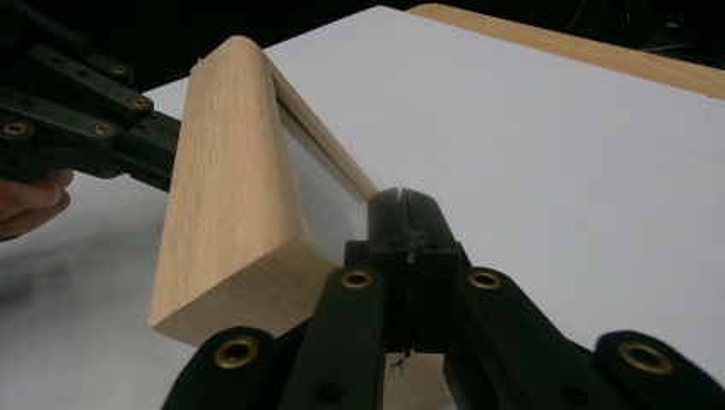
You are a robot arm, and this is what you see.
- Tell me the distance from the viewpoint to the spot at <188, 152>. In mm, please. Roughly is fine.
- about 116 mm
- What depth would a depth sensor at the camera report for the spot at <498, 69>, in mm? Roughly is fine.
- about 354 mm
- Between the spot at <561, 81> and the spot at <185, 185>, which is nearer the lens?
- the spot at <185, 185>
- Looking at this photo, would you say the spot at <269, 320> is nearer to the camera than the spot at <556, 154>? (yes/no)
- yes
